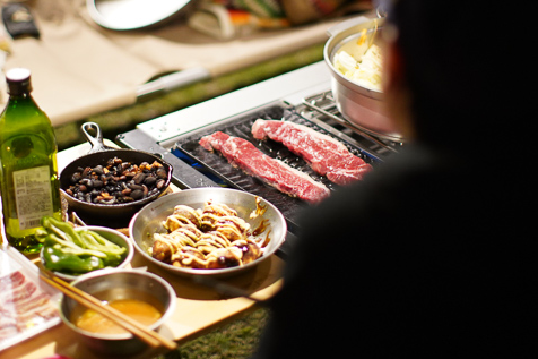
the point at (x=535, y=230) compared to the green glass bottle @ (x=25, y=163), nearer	point at (x=535, y=230)
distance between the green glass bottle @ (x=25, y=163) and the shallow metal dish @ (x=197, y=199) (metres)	0.28
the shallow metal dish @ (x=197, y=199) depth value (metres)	1.86
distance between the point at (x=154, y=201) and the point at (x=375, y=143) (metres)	0.44
